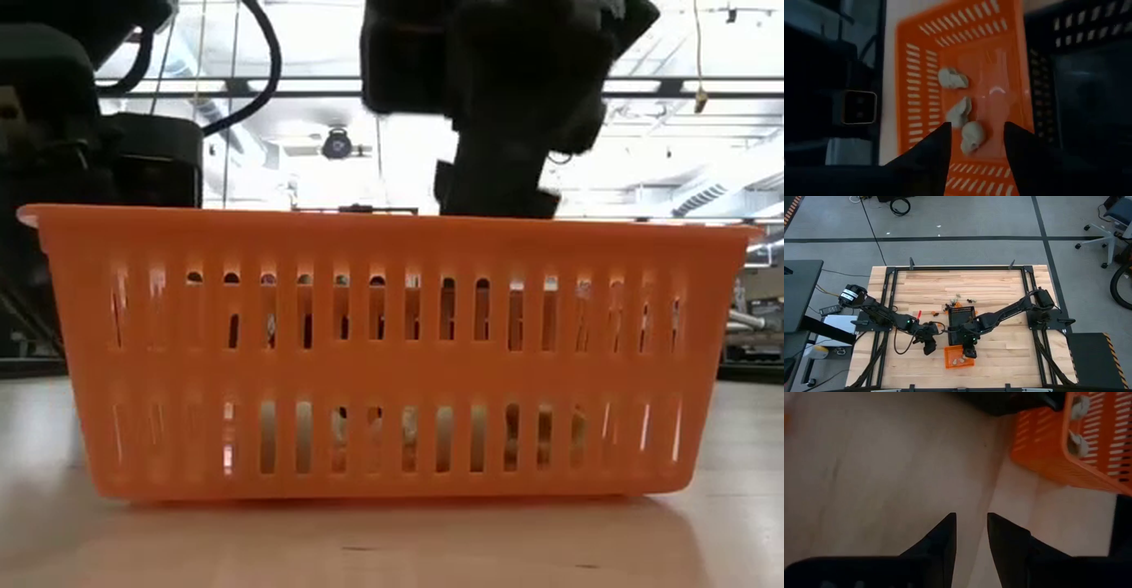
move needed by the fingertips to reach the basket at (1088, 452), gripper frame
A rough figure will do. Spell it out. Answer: Twelve centimetres to the right / three centimetres up / nine centimetres forward
